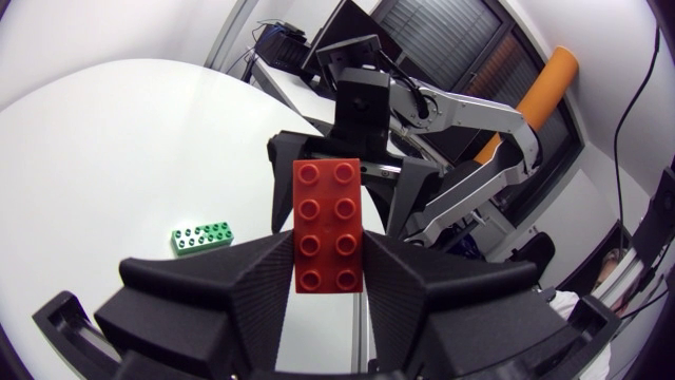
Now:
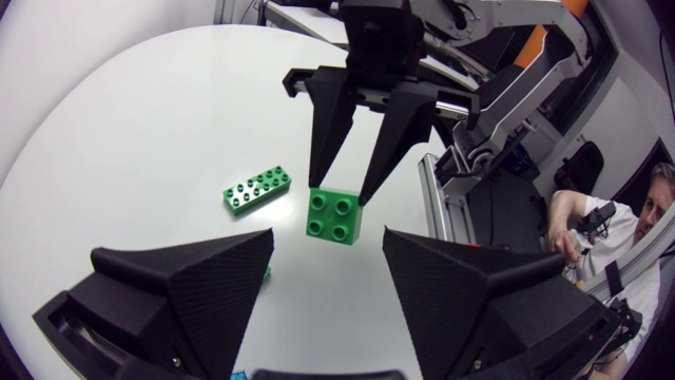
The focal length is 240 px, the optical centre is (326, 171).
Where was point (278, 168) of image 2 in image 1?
[225, 224]
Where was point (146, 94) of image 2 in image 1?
[126, 114]
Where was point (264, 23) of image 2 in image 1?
[248, 79]
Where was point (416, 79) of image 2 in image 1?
moved
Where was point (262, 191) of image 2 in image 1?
[206, 241]
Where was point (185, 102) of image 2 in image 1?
[157, 136]
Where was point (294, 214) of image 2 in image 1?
hidden
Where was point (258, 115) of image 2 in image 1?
[218, 170]
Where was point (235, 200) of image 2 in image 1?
[181, 241]
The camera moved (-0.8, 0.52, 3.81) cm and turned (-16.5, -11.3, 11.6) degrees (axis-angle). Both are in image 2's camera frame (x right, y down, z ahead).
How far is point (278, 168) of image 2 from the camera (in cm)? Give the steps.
Match in image 1: (225, 224)
Lens distortion: too large to triangulate
Estimated depth ≈ 34.3 cm
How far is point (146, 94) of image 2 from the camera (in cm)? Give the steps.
Match in image 1: (126, 114)
Lens distortion: too large to triangulate
Estimated depth ≈ 37.6 cm
